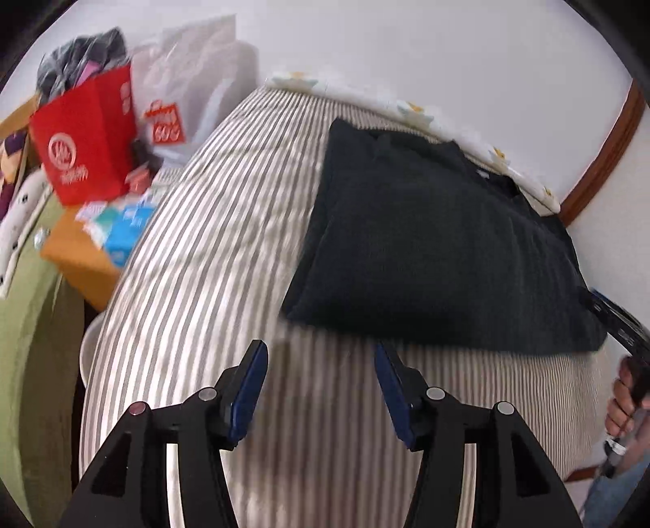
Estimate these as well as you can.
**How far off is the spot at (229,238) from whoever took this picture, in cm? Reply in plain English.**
18.0 centimetres from the camera.

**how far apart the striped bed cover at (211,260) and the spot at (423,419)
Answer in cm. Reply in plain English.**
Estimated: 16.1 centimetres.

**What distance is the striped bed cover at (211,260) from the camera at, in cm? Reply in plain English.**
Around 16.6 centimetres.

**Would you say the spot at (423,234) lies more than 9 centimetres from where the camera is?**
Yes.

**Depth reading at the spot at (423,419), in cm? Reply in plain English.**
Close to 6.8 centimetres.

